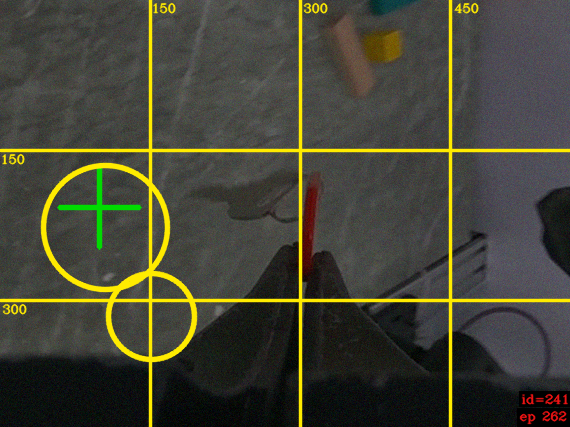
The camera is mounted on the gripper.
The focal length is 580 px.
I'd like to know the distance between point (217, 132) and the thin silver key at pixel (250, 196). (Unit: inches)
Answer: 2.6 inches
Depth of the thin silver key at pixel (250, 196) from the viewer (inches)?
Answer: 18.7 inches
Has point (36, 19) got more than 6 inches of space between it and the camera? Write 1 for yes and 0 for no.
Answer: 1
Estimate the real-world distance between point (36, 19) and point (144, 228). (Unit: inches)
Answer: 5.9 inches
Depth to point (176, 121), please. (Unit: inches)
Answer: 16.2 inches
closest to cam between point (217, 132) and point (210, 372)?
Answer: Point (210, 372)
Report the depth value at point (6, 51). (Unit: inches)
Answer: 12.8 inches
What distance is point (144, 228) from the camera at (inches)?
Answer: 16.2 inches
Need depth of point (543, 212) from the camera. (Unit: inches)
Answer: 10.9 inches
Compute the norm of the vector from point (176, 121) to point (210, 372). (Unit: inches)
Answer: 13.9 inches
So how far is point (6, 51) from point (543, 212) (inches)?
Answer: 11.7 inches
